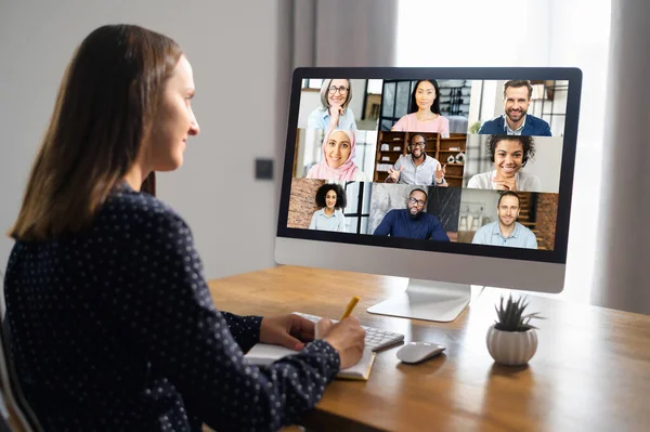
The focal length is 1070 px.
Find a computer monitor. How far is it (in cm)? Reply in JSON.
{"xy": [431, 180], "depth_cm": 223.9}
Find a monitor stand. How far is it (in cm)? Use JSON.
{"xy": [427, 301], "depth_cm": 235.4}
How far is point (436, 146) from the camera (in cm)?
224.1
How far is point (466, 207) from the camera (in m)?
2.209
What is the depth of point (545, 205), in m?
2.164
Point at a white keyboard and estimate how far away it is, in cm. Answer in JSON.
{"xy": [372, 334], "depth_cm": 205.9}
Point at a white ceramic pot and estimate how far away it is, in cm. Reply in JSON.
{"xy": [511, 345], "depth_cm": 190.1}
